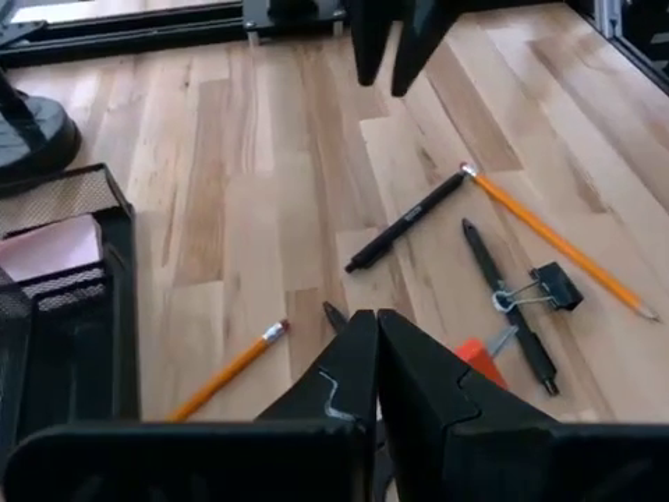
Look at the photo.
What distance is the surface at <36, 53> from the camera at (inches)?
Its depth is about 22.0 in.
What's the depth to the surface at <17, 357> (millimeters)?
277 mm or so.
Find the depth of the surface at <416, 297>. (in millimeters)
Looks like 317 mm.
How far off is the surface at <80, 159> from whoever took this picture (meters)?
Its depth is about 0.441 m.
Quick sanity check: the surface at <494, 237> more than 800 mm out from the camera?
No.
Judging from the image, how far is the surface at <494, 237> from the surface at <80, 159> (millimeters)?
Approximately 390 mm.
